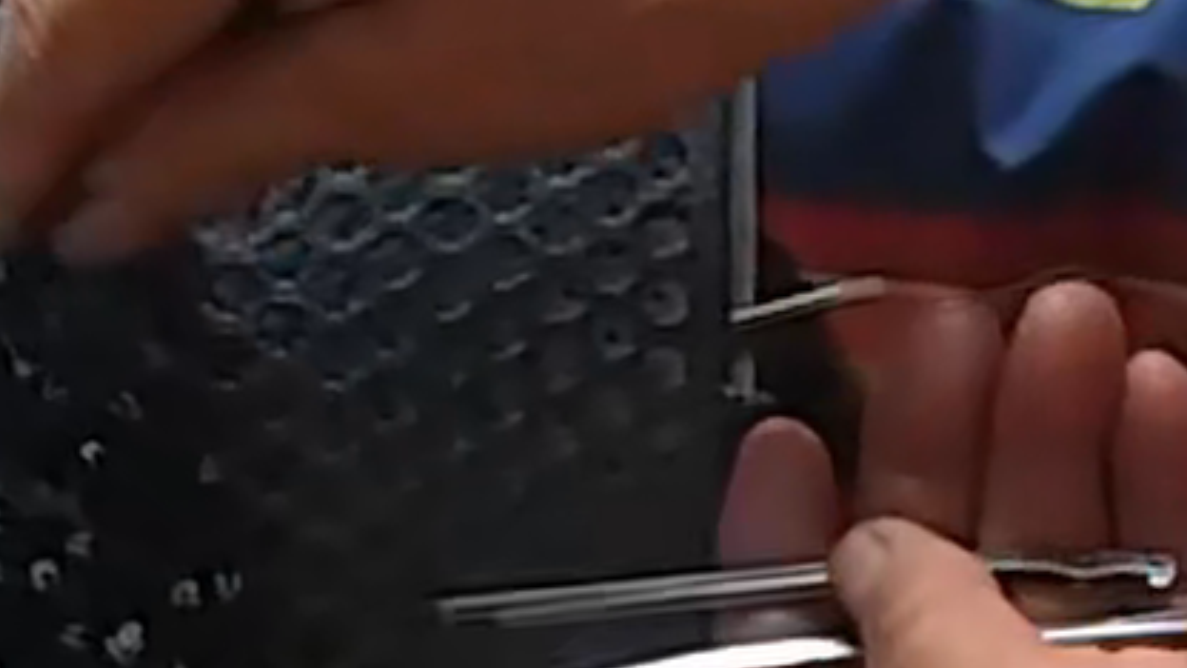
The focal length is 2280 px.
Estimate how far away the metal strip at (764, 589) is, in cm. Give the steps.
Edges: (437, 607), (1176, 571)
Actual size: about 10.8 cm
Apparent size = sqrt((1176 - 437)^2 + (607 - 571)^2) = 740 px
Distance = focal length * actual size / apparent size = 2280 * 10.8 / 740 = 33.3 cm
